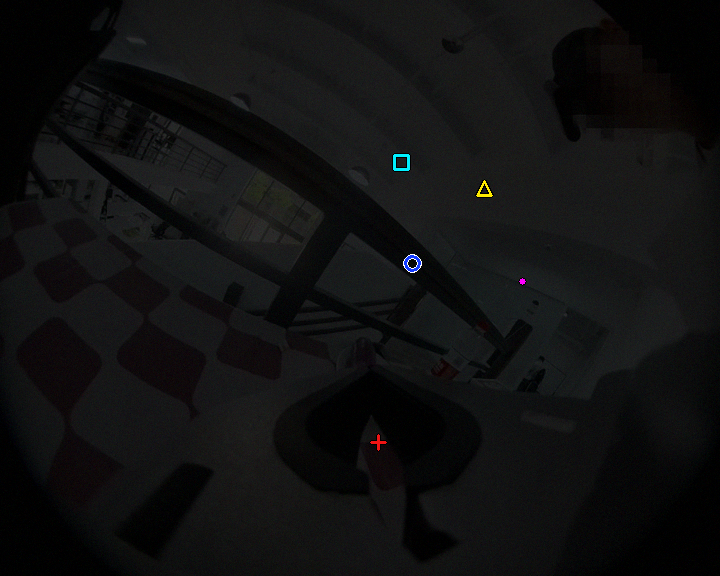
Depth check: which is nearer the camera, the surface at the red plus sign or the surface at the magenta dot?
the surface at the red plus sign
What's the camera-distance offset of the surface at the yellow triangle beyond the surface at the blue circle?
~169 cm
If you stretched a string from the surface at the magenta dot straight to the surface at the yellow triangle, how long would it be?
~229 cm
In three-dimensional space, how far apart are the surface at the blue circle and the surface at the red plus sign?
~38 cm
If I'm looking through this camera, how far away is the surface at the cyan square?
~368 cm
